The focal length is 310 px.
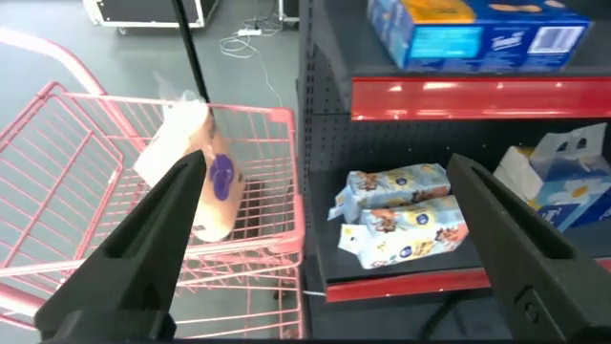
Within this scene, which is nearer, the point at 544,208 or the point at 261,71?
the point at 544,208

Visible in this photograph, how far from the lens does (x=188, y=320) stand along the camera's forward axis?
0.981m

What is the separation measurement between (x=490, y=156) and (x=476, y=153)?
39mm

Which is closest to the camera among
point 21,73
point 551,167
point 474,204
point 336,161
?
point 474,204

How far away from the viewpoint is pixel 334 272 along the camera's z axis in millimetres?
612

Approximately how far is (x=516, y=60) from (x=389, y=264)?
415 millimetres

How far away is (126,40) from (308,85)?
230.0 cm

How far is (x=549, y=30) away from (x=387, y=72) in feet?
0.465

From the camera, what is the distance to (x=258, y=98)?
1.907 m

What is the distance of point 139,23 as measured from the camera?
2155mm

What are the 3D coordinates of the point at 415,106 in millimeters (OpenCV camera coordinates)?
(106, -68, 305)

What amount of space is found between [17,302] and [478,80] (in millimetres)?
600

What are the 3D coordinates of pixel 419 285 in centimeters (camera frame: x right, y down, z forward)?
(22.3, 21.0, 61.8)

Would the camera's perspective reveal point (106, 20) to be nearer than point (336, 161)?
No

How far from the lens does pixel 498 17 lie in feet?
0.893

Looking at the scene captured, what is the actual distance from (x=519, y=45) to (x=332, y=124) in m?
0.435

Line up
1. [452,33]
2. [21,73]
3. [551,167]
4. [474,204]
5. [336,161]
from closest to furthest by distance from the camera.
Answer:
1. [474,204]
2. [452,33]
3. [551,167]
4. [336,161]
5. [21,73]

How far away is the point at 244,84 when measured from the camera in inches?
78.91

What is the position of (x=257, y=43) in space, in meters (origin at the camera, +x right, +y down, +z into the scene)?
(-0.353, -0.990, 2.340)

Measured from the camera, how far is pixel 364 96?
299 millimetres

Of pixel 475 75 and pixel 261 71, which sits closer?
pixel 475 75

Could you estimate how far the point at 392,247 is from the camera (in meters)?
0.567

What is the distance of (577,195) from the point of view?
0.555 metres
